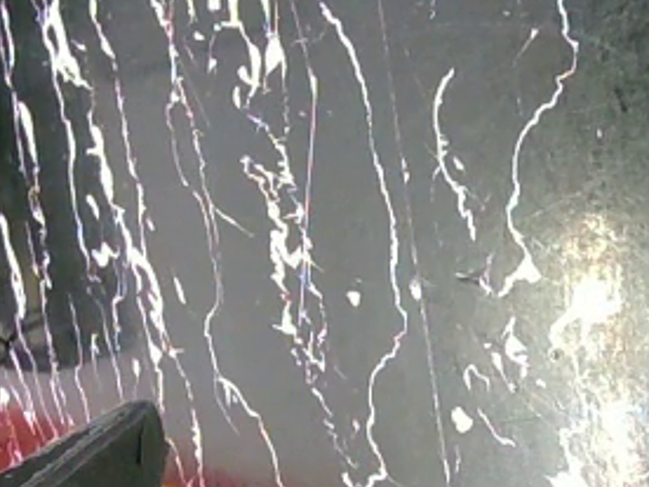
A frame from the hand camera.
The distance between the lens and point (539, 248) is 20.4 cm.
In this image, the depth of point (125, 351) is roughly 39.1 cm.
Measured from the camera, point (186, 114) is 31.7 cm away.
Measured from the camera, point (462, 8) is 21.1 cm away.
Of the two, point (59, 394) and point (328, 161), the one nearest the camera is point (328, 161).
Straight-line distance, point (539, 248) to point (328, 161): 7.7 cm.
The camera sees point (410, 257) at a depth of 24.0 cm.
